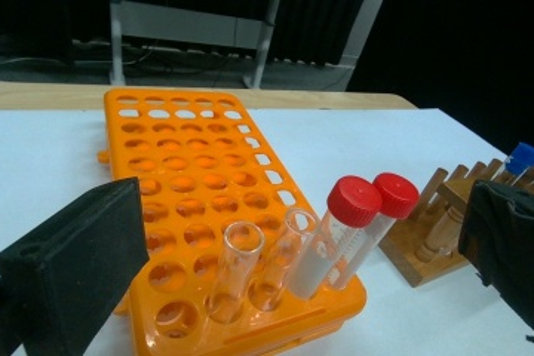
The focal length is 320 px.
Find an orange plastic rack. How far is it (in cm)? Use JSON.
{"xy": [187, 143], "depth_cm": 25.3}
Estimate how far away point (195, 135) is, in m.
0.261
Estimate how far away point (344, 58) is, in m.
2.705
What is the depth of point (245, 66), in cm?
219.8
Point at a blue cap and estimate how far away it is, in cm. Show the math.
Location: (525, 155)
Edges: (513, 174), (531, 147)
Apparent size = sqrt((531 - 513)^2 + (174 - 147)^2) = 32 px
Physical size ≈ 2.2 cm
Depth = focal length * physical size / apparent size = 320 * 2.2 / 32 = 22.0 cm
